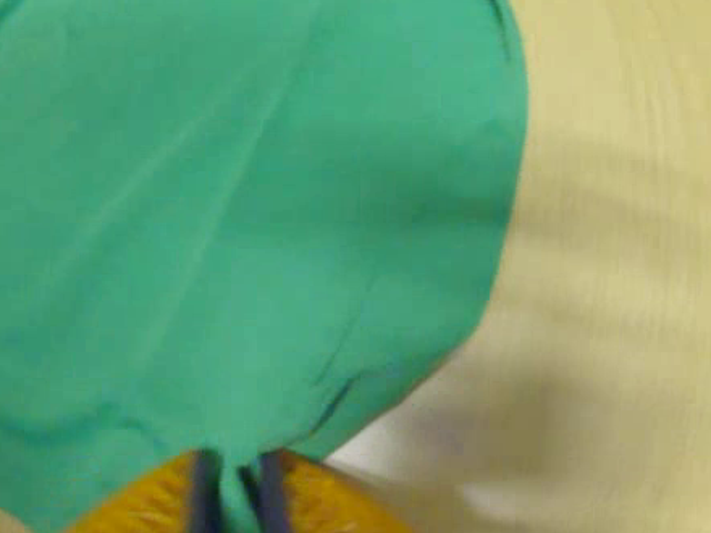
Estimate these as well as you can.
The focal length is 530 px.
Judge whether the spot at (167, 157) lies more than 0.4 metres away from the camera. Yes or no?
No.
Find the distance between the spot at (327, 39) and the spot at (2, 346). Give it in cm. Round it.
19 centimetres.
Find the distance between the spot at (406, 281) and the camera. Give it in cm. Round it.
15 centimetres.
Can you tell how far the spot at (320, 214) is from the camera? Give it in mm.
167 millimetres.
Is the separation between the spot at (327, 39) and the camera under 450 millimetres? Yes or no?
Yes.
